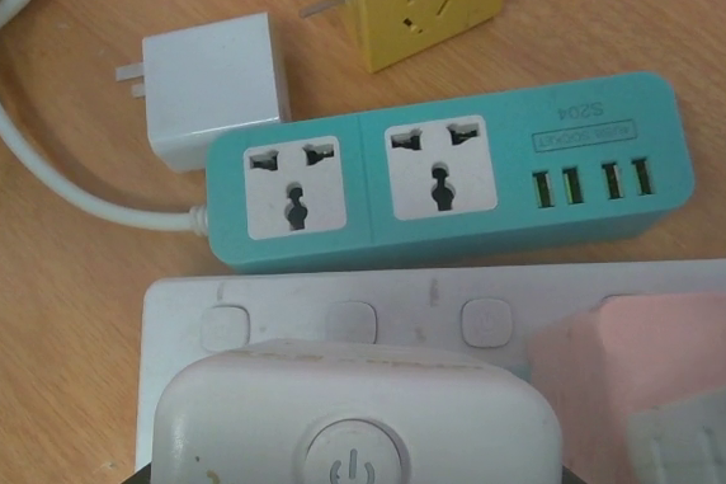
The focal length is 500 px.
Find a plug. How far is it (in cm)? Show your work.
Location: (215, 80)
Edges: (146, 116), (278, 50)
Size in pixels = sqrt((278 - 146)^2 + (116 - 50)^2) = 148 px
True size ≈ 5.4 cm
Distance from the camera = focal length * true size / size in pixels = 500 * 5.4 / 148 = 18.2 cm
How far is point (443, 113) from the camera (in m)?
0.167
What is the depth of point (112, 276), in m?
0.204
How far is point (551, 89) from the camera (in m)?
0.164
